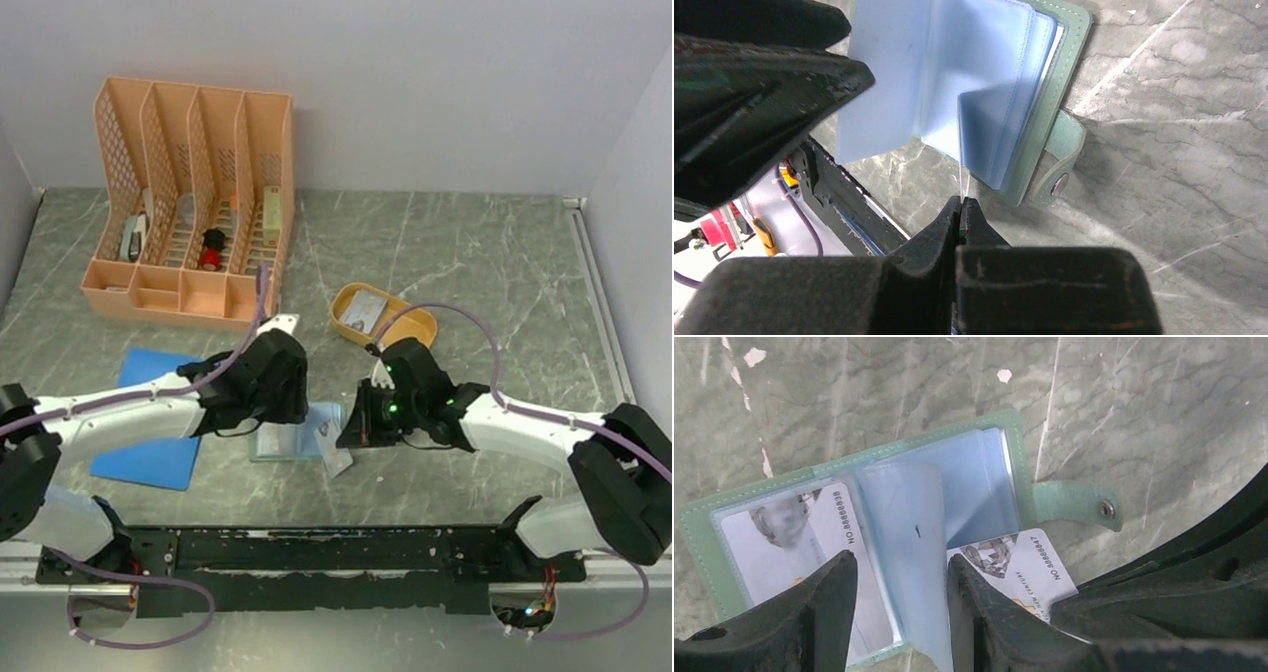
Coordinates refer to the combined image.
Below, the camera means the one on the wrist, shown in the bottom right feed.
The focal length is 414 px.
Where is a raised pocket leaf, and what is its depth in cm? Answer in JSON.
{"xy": [911, 508], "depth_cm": 18.2}
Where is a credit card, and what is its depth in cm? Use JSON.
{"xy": [767, 542], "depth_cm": 18.5}
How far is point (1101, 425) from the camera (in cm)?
21.9
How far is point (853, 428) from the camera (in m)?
0.18
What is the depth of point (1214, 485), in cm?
25.0
